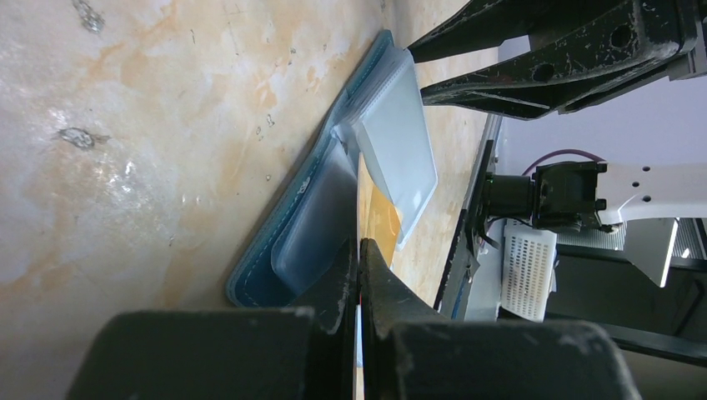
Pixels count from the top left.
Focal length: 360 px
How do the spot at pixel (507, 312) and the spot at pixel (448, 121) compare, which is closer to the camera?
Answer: The spot at pixel (448, 121).
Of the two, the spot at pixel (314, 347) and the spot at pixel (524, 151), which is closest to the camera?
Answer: The spot at pixel (314, 347).
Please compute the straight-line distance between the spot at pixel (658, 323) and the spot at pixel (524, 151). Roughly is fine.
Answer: About 454 centimetres.
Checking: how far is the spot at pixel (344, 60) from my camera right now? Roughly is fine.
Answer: About 16 centimetres.
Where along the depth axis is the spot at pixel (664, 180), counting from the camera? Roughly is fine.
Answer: About 39 centimetres.
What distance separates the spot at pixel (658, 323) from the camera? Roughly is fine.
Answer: About 394 centimetres.
